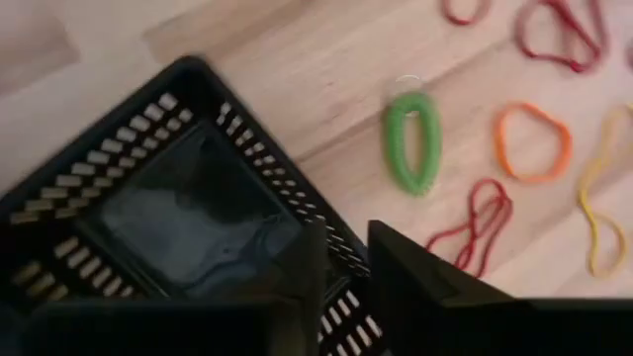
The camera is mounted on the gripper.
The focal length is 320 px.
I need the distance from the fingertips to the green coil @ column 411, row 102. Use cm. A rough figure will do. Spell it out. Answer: Twelve centimetres.
